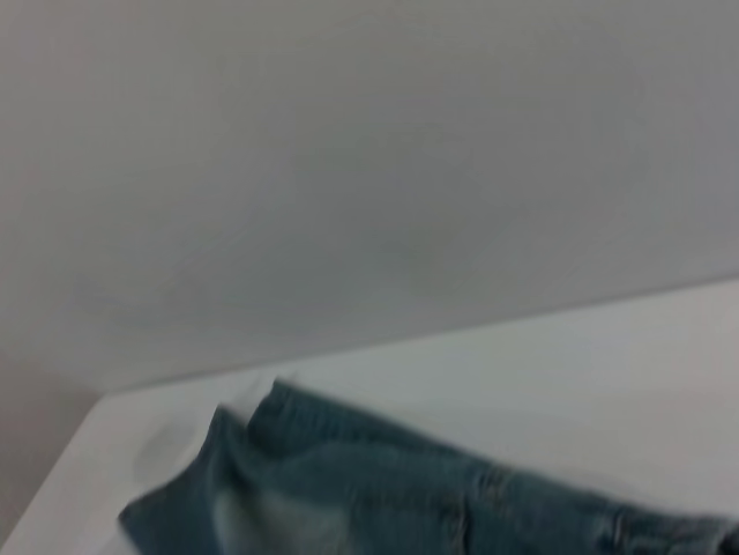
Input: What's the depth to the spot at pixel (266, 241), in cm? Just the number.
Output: 50
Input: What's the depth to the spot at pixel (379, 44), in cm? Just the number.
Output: 34
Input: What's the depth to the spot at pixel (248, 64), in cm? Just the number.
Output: 37
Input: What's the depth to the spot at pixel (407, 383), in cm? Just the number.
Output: 52
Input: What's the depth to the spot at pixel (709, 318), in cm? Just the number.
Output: 39
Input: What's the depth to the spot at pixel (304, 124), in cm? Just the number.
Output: 40
